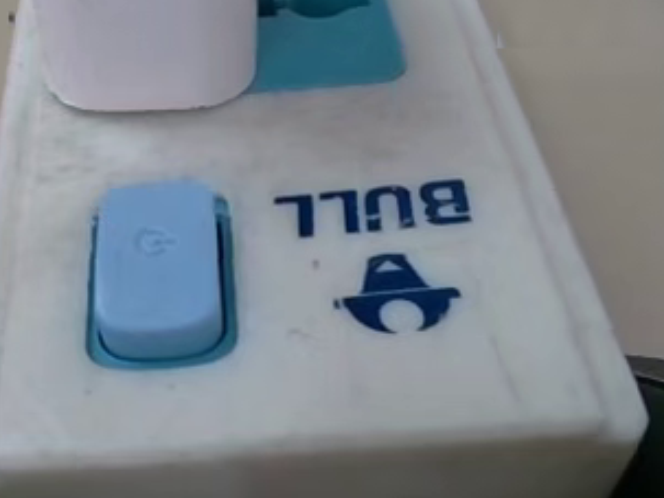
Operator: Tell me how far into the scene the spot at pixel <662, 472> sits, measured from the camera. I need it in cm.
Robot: About 7.9 centimeters
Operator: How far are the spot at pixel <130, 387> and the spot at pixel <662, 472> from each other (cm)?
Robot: About 4.7 centimeters
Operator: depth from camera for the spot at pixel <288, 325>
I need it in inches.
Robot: About 2.8 inches
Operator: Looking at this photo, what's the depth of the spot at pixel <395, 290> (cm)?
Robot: About 7.5 centimeters
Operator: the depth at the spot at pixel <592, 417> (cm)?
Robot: About 6.8 centimeters
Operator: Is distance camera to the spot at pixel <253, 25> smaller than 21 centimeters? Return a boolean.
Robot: True
